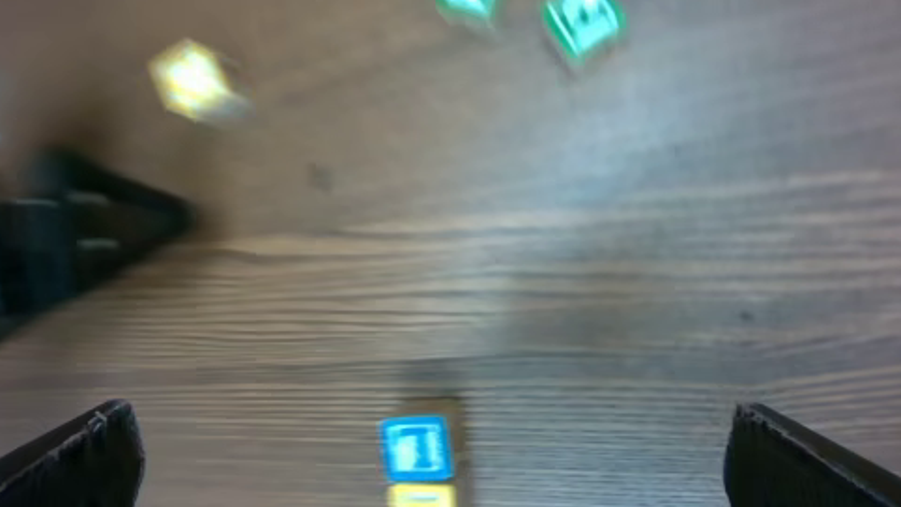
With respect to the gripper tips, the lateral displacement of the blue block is 0.3 inches left.
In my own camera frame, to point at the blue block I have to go down.
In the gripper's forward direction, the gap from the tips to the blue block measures 5.6 inches.
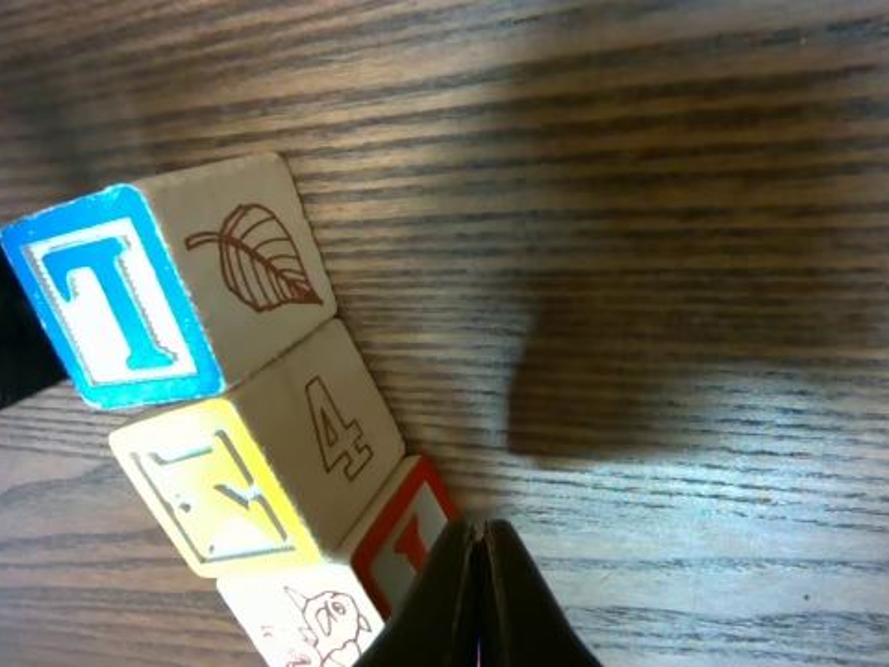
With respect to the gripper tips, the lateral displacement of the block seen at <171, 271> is 1.6 inches left.
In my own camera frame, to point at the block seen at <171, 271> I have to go up.
